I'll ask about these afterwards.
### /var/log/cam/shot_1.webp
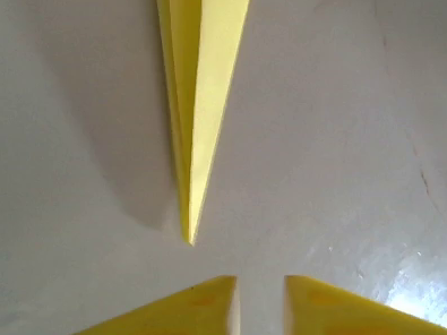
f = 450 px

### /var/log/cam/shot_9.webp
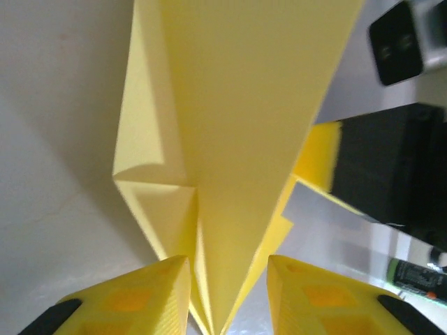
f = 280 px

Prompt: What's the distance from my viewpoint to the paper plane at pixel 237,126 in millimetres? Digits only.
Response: 102

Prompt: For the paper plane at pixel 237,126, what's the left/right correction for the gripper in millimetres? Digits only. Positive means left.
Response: -3

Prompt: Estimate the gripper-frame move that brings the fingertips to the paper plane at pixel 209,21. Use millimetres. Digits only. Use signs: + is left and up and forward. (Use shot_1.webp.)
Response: [15, 44, 69]

